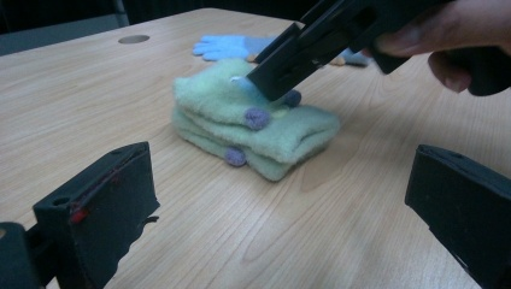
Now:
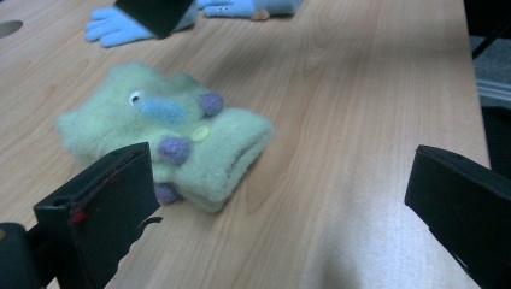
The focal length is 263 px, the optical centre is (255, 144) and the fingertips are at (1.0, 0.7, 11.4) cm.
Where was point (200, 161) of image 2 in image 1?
[276, 129]
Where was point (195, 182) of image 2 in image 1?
[269, 142]
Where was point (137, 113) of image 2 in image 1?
[236, 87]
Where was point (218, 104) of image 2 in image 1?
[297, 98]
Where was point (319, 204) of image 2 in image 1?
[369, 200]
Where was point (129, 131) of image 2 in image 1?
[226, 98]
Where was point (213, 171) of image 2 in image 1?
[287, 136]
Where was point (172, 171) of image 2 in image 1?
[250, 135]
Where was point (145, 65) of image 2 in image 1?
[245, 63]
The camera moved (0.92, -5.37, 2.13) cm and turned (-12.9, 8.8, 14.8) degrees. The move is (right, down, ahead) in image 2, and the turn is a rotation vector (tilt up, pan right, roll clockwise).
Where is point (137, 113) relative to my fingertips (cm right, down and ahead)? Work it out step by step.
In image 1: (236, 87)
Lens distortion: small
With the camera's turn undone = (236, 87) rotated by (12.9, -8.8, -14.8) degrees = (168, 32)
Parallax in y = 32 − 113 = -81 px
Pixels from centre = 32 − 144 = -112 px
Depth = (focal length × move down − pixels from centre × move ahead) / parallax = (263 × (-5.37) − (-112) × 2.13) / (-81) = (-1412.31 − (-238.56)) / (-81) = -1173.75 / (-81) = 14.5 cm
Right of the camera = (x − centre x) × depth / focal length = (137 − 255) × 14.5 / 263 = -6.5 cm
Down from the camera = (y − centre y) × depth / focal length = (113 − 144) × 14.5 / 263 = -1.7 cm
From the fingertips = (right, down, depth) − fingertips = (-6.5, -1.7, 14.5) − (1.0, 0.7, 11.4) = (-7.5, -2.4, 3.1) cm
Between the fingers? no
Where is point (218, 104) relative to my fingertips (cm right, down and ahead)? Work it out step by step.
In image 1: (297, 98)
Lens distortion: small
With the camera's turn undone = (297, 98) rotated by (12.9, -8.8, -14.8) degrees = (236, 30)
Parallax in y = 30 − 104 = -74 px
Pixels from centre = 30 − 144 = -114 px
Depth = (focal length × move down − pixels from centre × move ahead) / parallax = (263 × (-5.37) − (-114) × 2.13) / (-74) = (-1412.31 − (-242.82)) / (-74) = -1169.49 / (-74) = 15.8 cm
Right of the camera = (x − centre x) × depth / focal length = (218 − 255) × 15.8 / 263 = -2.2 cm
Down from the camera = (y − centre y) × depth / focal length = (104 − 144) × 15.8 / 263 = -2.4 cm
From the fingertips = (right, down, depth) − fingertips = (-2.2, -2.4, 15.8) − (1.0, 0.7, 11.4) = (-3.2, -3.1, 4.4) cm
Between the fingers? no
